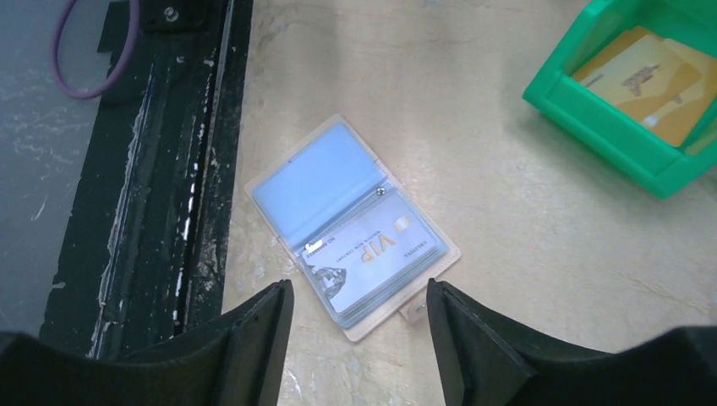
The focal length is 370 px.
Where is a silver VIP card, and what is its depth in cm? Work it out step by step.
Location: (384, 240)
Endpoints: (318, 283), (417, 217)
Size in pixels = sqrt((417 - 318)**2 + (283 - 217)**2) = 119 px
Real size ~ 8.7 cm
Distance = focal length * real size / size in pixels = 370 * 8.7 / 119 = 27.1 cm
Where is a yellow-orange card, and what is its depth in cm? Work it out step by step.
Location: (646, 75)
Endpoints: (621, 52), (661, 107)
Size in pixels = sqrt((661 - 621)**2 + (107 - 52)**2) = 68 px
Real size ~ 5.6 cm
Distance = focal length * real size / size in pixels = 370 * 5.6 / 68 = 30.5 cm
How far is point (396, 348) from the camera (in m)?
0.261
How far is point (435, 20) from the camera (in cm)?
34.3
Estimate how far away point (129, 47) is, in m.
0.360
